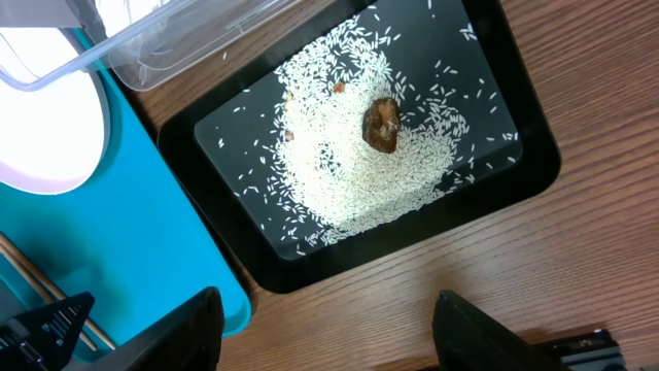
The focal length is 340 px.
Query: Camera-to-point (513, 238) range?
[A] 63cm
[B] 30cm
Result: [B]
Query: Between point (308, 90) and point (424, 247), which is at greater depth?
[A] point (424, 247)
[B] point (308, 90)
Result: [A]
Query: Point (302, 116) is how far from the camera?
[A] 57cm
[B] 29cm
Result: [B]
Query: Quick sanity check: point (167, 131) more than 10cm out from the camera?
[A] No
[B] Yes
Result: [B]
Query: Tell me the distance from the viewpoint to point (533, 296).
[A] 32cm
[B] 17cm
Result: [A]
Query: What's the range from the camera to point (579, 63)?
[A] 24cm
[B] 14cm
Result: [A]
